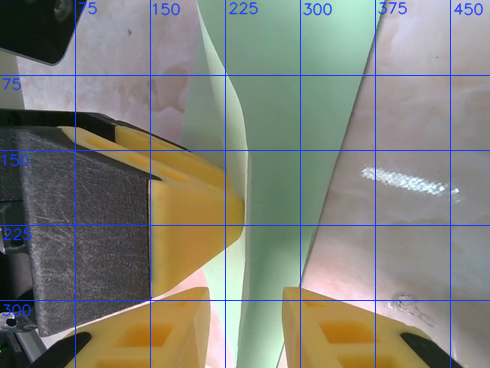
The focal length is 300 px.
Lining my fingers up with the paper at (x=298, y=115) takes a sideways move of 0.9 in right.
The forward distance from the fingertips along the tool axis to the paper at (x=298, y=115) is 2.2 in.
